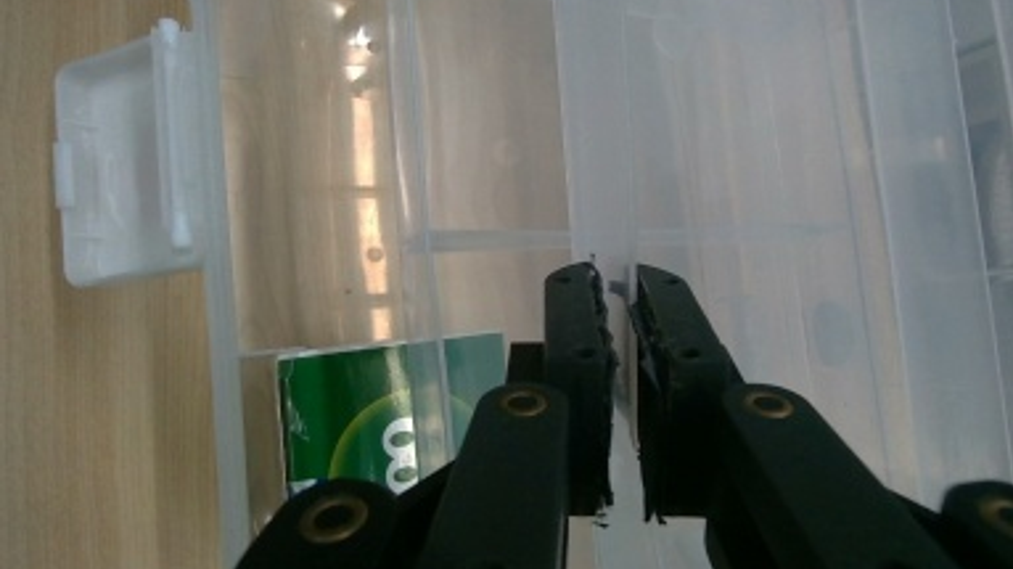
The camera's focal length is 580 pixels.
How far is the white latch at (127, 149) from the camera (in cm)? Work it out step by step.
Real size ≈ 6.9 cm
Edge pixels: (119, 50), (139, 276)
Size in the image = √((139 - 119)² + (276 - 50)²) = 227 px
Distance from the camera = focal length × real size / size in the image = 580 × 6.9 / 227 = 17.6 cm
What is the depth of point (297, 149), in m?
0.259
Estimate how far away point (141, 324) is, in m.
0.222
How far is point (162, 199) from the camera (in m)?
0.148
